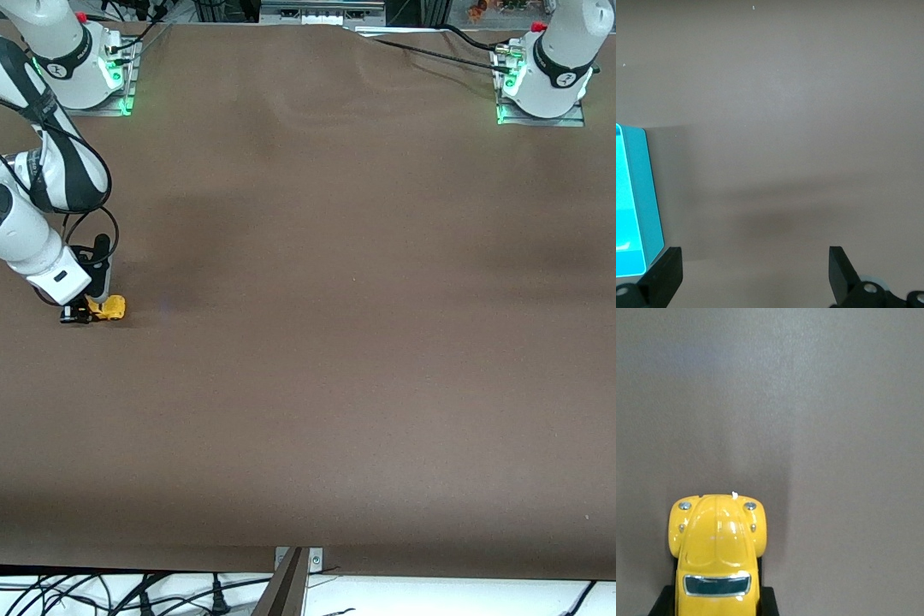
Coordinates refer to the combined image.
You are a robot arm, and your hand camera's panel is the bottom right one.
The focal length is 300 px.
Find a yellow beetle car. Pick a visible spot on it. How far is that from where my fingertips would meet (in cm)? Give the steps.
Where the fingertips would meet: at (720, 603), depth ≈ 16.4 cm
Yellow beetle car: at (716, 578), depth ≈ 12.3 cm
Forward = object depth − fingertip depth = 12.3 − 16.4 = -4.1 cm
Right of the fingertips ≈ 0.1 cm
Down from the fingertips ≈ -2.5 cm
Distance = √(forward² + right² + down²) = √((-4.1)² + 0.1² + (-2.5)²) = 4.8 cm
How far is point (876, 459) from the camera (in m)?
0.161
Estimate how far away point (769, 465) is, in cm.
15.6
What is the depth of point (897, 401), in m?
0.159
